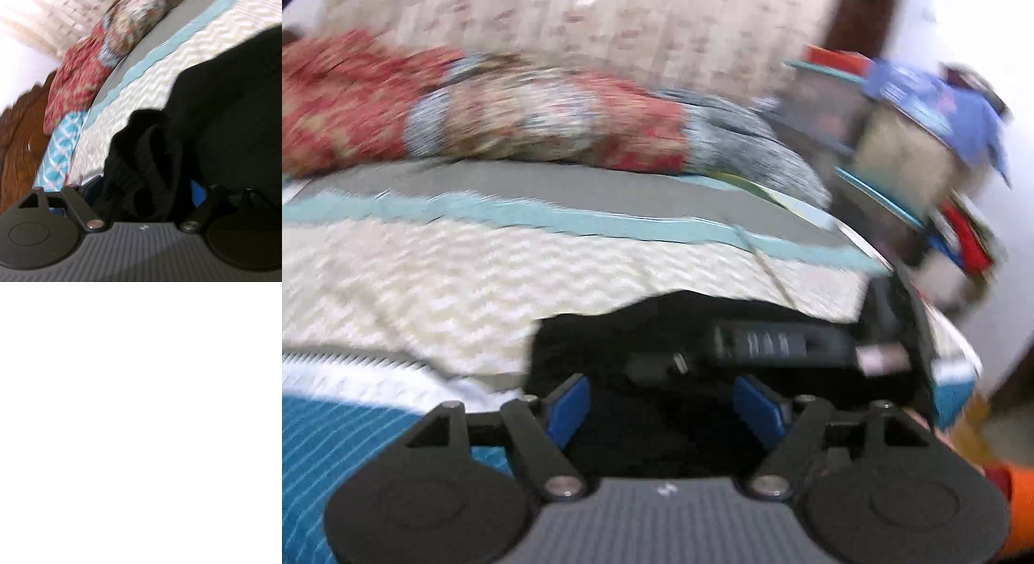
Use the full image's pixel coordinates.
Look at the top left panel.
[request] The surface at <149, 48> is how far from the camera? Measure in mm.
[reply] 442 millimeters or so.
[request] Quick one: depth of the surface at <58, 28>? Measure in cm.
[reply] Around 103.0 centimeters.
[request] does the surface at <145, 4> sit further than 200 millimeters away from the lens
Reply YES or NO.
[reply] YES
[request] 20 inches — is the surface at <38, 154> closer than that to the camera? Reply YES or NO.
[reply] NO
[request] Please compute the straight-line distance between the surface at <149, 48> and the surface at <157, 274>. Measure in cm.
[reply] Approximately 52.0 centimeters.
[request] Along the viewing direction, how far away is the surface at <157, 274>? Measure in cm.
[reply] About 3.4 centimeters from the camera.
